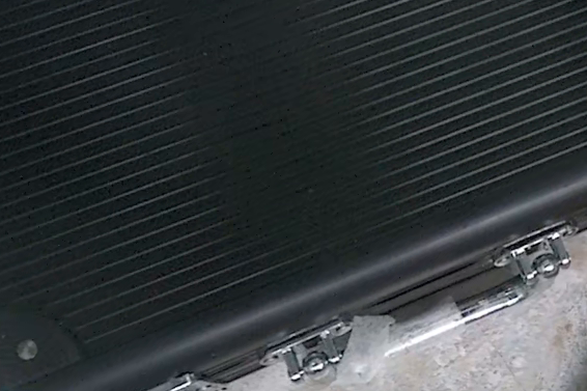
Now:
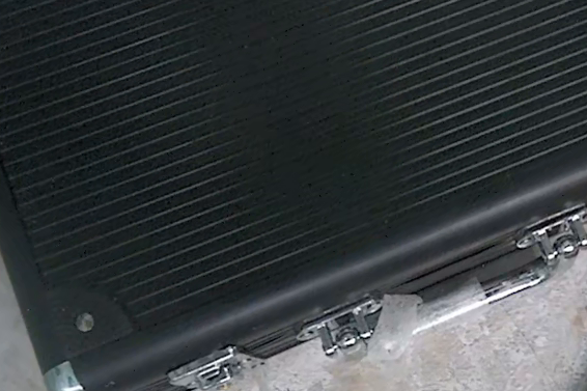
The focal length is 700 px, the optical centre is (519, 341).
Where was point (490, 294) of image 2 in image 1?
[465, 313]
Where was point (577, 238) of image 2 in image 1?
[557, 256]
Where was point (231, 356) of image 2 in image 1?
[189, 384]
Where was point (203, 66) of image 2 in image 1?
[159, 73]
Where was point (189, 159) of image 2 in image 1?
[143, 172]
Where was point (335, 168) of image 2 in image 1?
[301, 183]
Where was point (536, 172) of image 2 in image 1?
[515, 189]
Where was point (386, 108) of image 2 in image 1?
[356, 120]
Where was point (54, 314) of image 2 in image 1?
out of view
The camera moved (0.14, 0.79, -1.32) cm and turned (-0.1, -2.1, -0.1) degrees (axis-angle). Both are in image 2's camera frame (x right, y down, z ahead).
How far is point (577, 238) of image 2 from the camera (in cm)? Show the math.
In image 1: (557, 256)
Lens distortion: small, but non-square pixels can throw off triangulation
Depth by eye ~ 28.8 cm
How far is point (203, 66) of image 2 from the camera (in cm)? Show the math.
In image 1: (159, 73)
Lens distortion: small, but non-square pixels can throw off triangulation
Depth by eye ~ 26.1 cm
